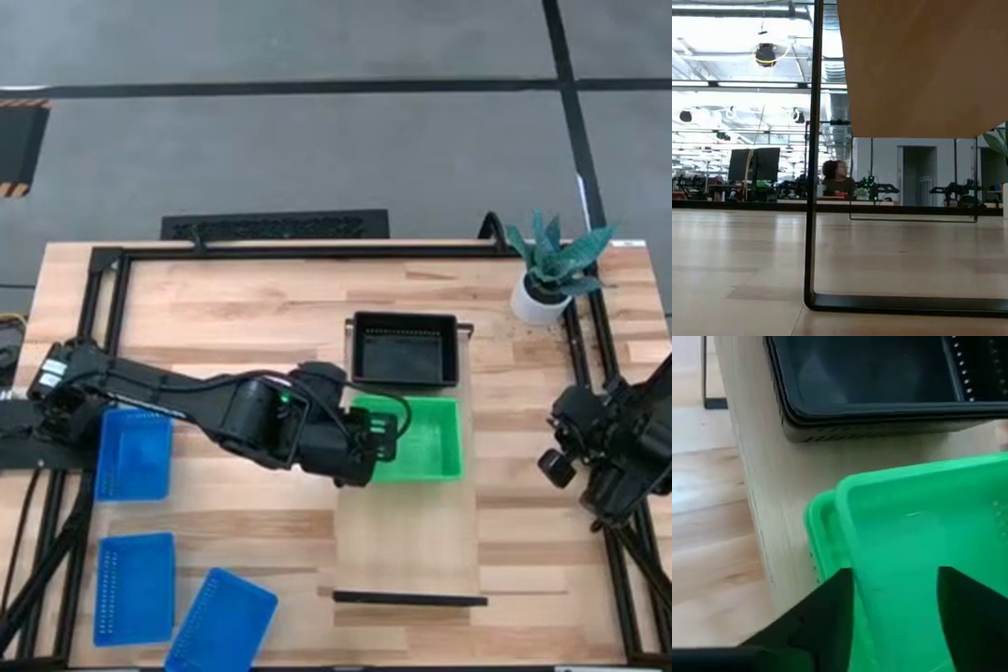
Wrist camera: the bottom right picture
How deep is the black basket seen at 903,378 relative to the fingertips, in the gripper's pointing direction?
5.9 inches.
How deep is the pale shelf board seen at 764,471 relative to the fingertips, in the gripper's pointing direction?
3.5 inches.
What's the left-right separation from the fingertips to the black basket seen at 903,378?
Right: 0.6 inches.
Tell me whether the pale shelf board seen at 764,471 is left or right of the end effector.
Left.
